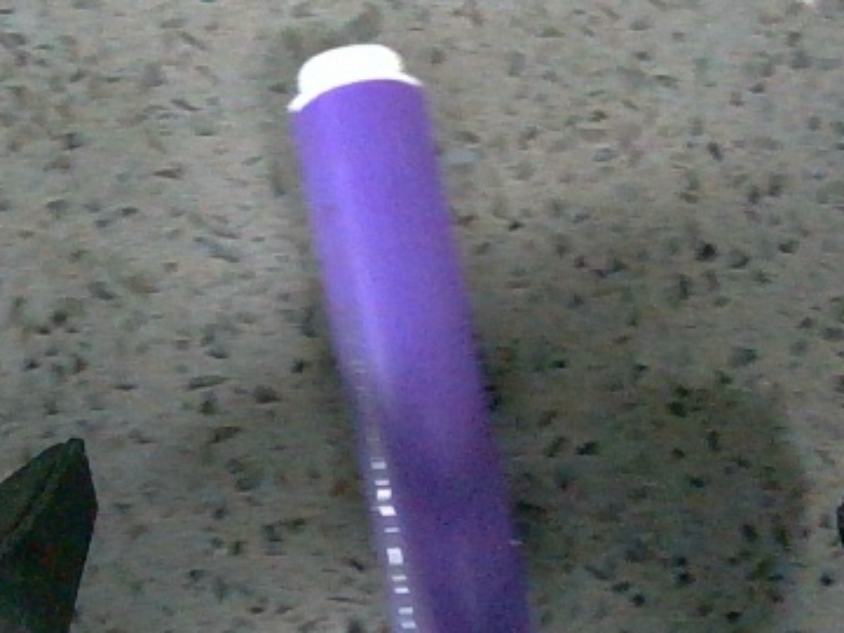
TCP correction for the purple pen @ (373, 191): left 0 in; up 1 in
